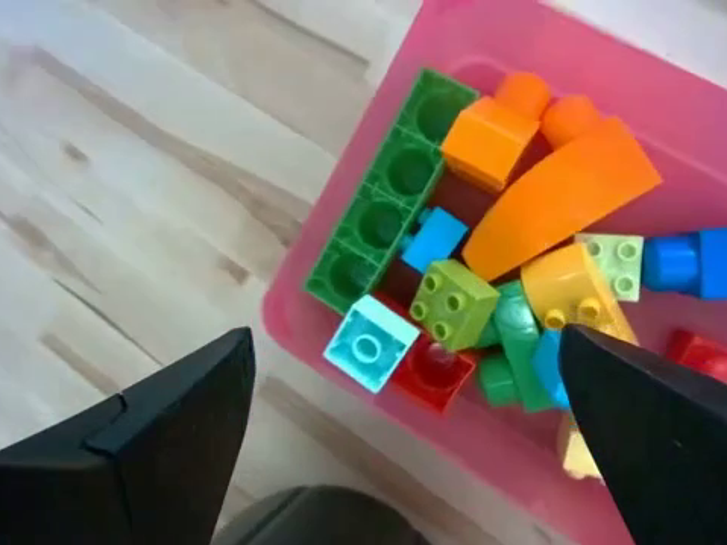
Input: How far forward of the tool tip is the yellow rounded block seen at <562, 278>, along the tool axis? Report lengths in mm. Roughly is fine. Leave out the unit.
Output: 117
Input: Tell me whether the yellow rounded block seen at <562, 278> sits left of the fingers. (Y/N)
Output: N
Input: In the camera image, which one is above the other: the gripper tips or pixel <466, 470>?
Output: the gripper tips
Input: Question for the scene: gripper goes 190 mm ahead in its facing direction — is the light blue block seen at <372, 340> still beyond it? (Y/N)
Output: N
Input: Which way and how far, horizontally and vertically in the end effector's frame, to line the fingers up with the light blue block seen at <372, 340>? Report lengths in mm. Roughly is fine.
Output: left by 10 and down by 53
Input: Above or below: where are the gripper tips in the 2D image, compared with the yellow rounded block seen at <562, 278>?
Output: below
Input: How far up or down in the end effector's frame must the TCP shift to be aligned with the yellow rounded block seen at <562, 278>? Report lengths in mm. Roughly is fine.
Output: down by 27
